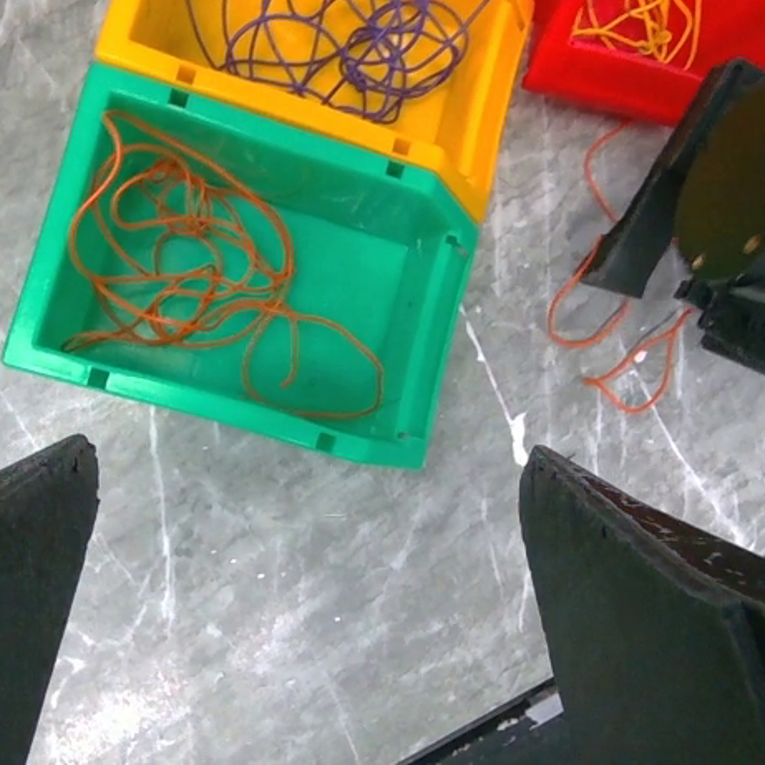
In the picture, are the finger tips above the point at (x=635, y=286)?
no

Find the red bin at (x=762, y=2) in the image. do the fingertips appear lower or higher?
lower

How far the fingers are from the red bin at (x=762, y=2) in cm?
36.5

